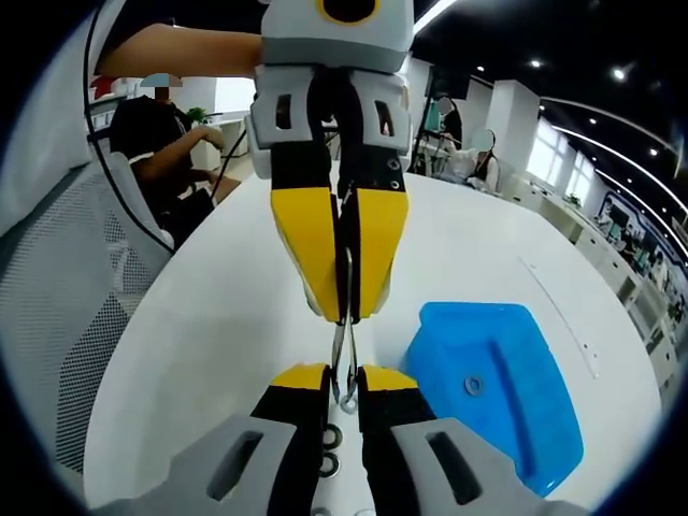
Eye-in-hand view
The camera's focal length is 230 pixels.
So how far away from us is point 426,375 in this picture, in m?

0.135

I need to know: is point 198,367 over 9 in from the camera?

no

